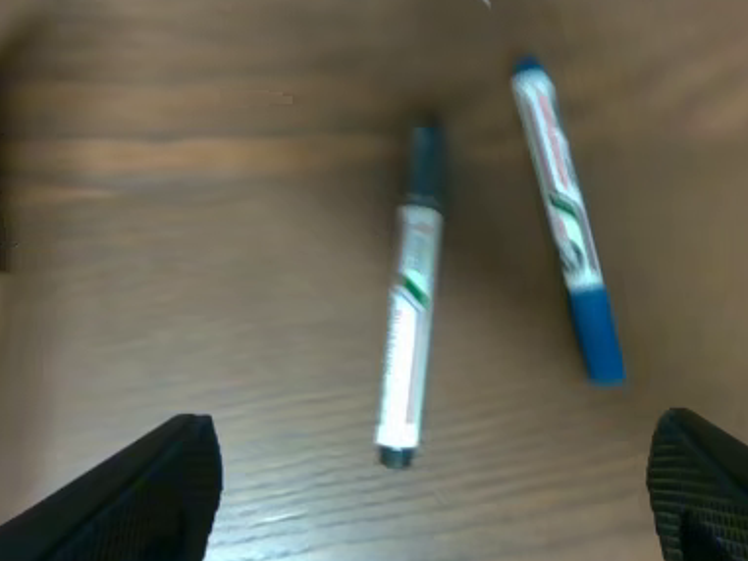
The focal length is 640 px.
Would cropping away the left half of the photo leave the marker @ (533,83) in it?
Options: no | yes
yes
If you crop this photo a little at a time from the bottom edge, which of the blue cap @ (587,301) or the marker @ (533,83) gets cut off first?
Options: the blue cap | the marker
the blue cap
Annotating this image, I draw a line starting at the blue cap @ (587,301) and ending at the gripper. Does it head right or left?
Options: right | left
left
Should a hand pushing the blue cap @ (587,301) toward the gripper rest on its right side, camera's view?
Options: yes | no
yes
